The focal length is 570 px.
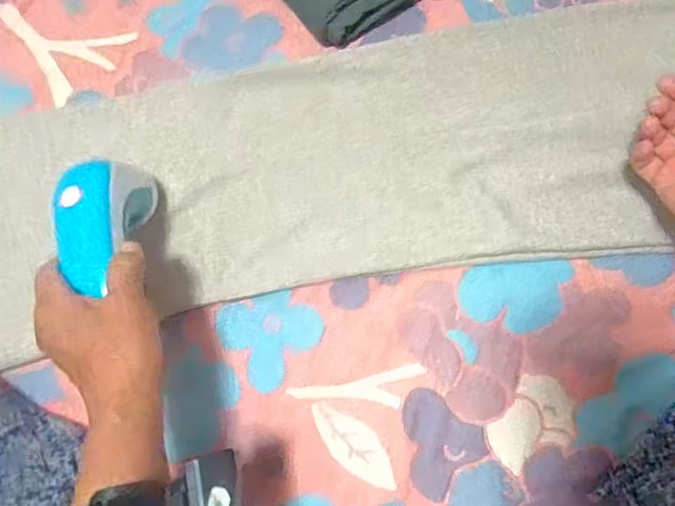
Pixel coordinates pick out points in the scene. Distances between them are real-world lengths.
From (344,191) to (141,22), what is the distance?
0.28m

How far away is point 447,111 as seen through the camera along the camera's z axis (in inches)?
21.11

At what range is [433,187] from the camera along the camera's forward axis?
522mm

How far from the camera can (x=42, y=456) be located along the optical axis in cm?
46.1

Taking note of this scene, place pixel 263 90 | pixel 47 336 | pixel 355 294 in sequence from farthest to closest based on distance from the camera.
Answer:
pixel 263 90
pixel 355 294
pixel 47 336

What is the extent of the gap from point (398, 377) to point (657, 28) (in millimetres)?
417

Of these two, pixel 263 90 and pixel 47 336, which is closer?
pixel 47 336

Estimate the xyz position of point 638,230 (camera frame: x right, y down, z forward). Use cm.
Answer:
(26.8, -2.0, 48.0)

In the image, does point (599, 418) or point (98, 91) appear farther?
point (98, 91)

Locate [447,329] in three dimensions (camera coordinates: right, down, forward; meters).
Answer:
(0.099, 0.067, 0.497)

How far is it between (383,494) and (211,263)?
0.24 meters

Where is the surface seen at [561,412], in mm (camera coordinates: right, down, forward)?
(191, 135, 468)

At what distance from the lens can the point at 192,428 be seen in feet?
1.61

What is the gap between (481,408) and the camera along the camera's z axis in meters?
0.48

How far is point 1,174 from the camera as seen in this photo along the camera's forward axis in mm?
552

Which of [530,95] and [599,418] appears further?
[530,95]

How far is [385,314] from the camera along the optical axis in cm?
49.9

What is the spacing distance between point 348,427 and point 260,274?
0.15m

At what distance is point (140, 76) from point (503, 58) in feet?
1.17

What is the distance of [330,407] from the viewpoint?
48.9 cm

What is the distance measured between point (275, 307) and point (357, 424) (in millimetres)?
122

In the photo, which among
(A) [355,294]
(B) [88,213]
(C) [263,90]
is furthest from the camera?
(C) [263,90]

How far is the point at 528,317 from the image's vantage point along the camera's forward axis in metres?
0.49
